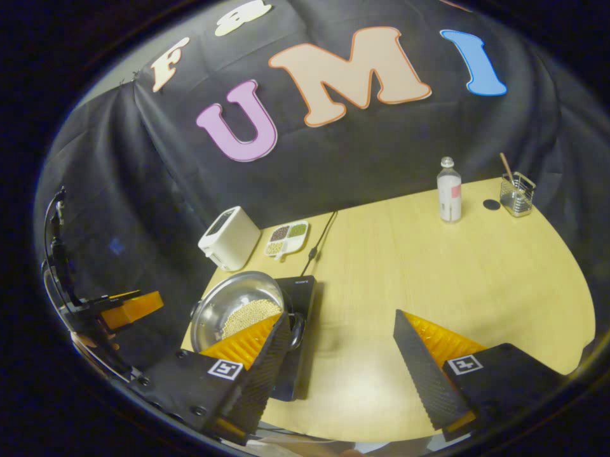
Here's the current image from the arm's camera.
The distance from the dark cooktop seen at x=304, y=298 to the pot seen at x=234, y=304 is 179 millimeters.
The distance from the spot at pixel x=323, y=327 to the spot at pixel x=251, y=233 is 532 millimeters.
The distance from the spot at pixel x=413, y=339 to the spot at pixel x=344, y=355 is 304 millimeters.
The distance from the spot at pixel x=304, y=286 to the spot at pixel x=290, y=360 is 197 millimeters.
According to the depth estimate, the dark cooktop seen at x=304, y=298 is 431 millimeters from the camera.
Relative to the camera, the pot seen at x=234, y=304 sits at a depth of 452 millimeters.
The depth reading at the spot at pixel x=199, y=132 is 627 millimeters.
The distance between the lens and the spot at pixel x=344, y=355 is 321 millimeters.
